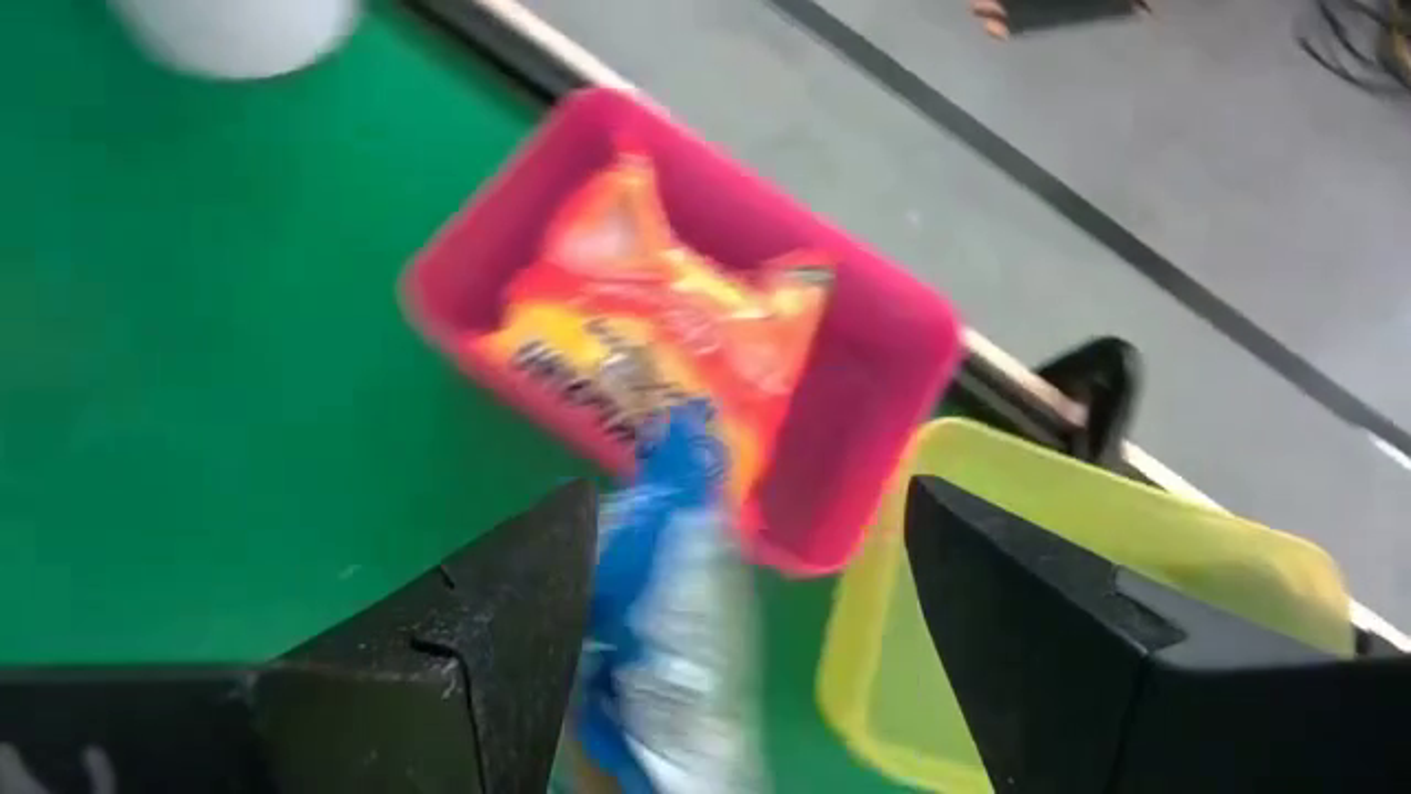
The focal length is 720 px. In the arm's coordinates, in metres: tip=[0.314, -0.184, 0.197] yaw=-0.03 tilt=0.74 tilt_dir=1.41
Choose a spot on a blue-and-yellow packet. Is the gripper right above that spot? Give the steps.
Blue-and-yellow packet: pixel (673, 618)
Spot straight below the gripper: (723, 565)
Offset right in the picture ≈ -0.010 m
Offset up in the picture ≈ -0.010 m
Picture right, in the arm's axes = (cos(yaw), sin(yaw)) = (cos(-0.03), sin(-0.03)) = (1.000, -0.030)
Picture up, in the arm's axes = (-sin(yaw), cos(yaw)) = (0.030, 1.000)
Move = offset right · picture right + offset up · picture up = -0.010 · (1.000, -0.030) + (-0.010) · (0.030, 1.000) = (-0.010, -0.010) m
New position = tip + move = (0.314, -0.184) + (-0.010, -0.010) = (0.304, -0.194) m
Length of the move = √((-0.010)² + (-0.010)²) = 0.014 m
Lined up (within 0.02 m)? 0.014 < 0.02, so yes
